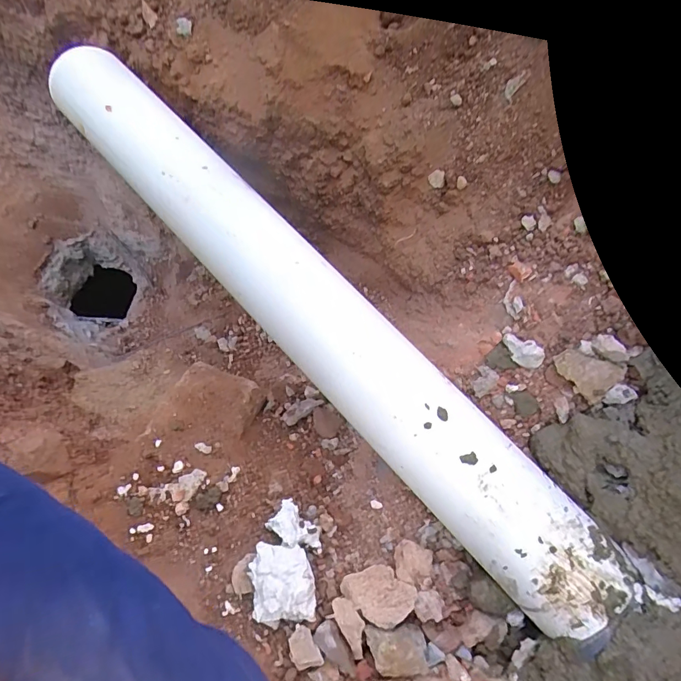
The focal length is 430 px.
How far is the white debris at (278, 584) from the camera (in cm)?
36.8
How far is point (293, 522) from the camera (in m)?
0.391
